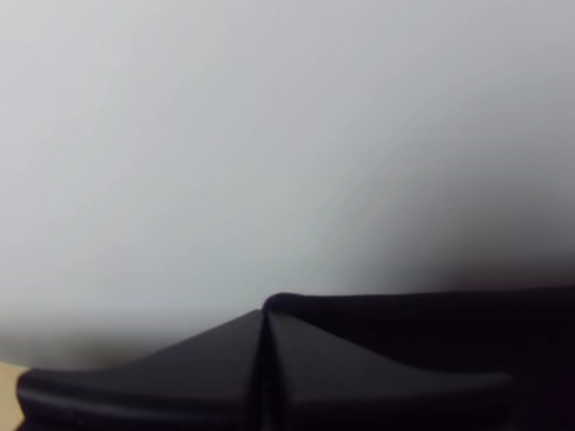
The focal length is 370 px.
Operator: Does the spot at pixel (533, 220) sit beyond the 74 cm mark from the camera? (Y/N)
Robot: N.
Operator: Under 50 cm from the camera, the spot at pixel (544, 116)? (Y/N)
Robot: Y.
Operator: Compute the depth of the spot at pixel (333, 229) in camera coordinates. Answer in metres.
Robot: The depth of the spot at pixel (333, 229) is 0.298 m.
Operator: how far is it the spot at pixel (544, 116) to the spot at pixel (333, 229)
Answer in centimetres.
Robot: In the real scene, the spot at pixel (544, 116) and the spot at pixel (333, 229) are separated by 22.0 cm, point to point.
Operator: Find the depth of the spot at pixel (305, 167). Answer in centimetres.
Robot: Seen from the camera, the spot at pixel (305, 167) lies at a depth of 27.3 cm.
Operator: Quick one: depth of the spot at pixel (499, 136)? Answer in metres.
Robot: The distance from the camera to the spot at pixel (499, 136) is 0.265 m.
